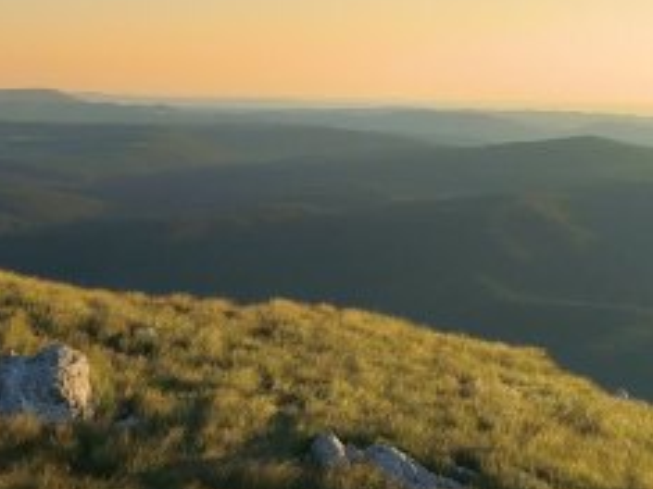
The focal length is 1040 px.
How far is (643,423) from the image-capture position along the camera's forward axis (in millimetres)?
21369

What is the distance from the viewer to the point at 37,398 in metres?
12.6

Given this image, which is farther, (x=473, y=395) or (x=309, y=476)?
(x=473, y=395)

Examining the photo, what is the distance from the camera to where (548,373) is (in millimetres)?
26668

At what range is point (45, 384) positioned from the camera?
1274 cm

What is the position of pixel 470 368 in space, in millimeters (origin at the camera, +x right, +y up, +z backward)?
(2899, -2552, -23187)

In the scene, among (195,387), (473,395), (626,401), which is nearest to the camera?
(195,387)

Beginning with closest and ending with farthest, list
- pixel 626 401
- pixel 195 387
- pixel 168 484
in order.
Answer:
pixel 168 484, pixel 195 387, pixel 626 401

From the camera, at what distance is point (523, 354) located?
29.2 m

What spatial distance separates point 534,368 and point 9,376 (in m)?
16.8

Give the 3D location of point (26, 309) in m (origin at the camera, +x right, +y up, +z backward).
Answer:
(-5.15, -1.16, -17.55)

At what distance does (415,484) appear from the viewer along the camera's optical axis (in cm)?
1299

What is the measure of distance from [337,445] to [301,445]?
22.4 inches

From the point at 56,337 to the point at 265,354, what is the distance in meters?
3.95

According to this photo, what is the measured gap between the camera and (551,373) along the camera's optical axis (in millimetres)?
26814

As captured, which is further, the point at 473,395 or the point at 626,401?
the point at 626,401

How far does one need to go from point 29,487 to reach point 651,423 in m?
14.7

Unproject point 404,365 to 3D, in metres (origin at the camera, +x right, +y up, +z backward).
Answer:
(1.40, -2.31, -21.12)

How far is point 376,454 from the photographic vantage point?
1354cm

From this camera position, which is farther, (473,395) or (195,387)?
(473,395)

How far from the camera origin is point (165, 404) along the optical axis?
1391cm

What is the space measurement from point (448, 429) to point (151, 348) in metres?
4.82

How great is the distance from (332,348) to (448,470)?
23.3 feet
